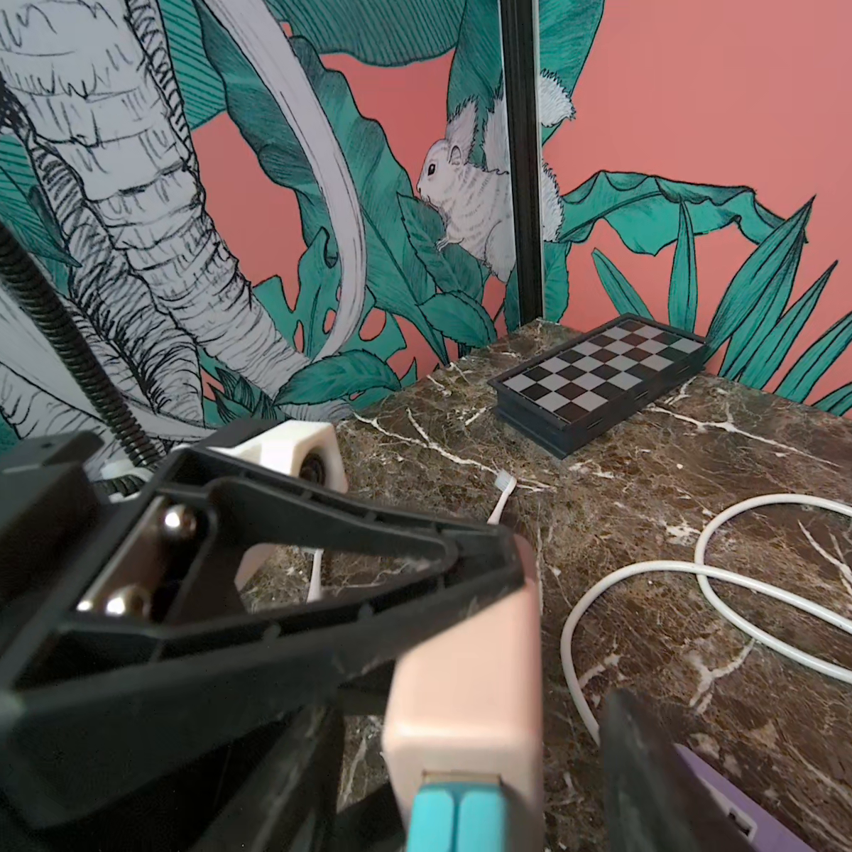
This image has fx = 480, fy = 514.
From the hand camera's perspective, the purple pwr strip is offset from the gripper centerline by 16 cm down.
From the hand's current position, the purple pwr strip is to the right.
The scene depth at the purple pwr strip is 22 cm.
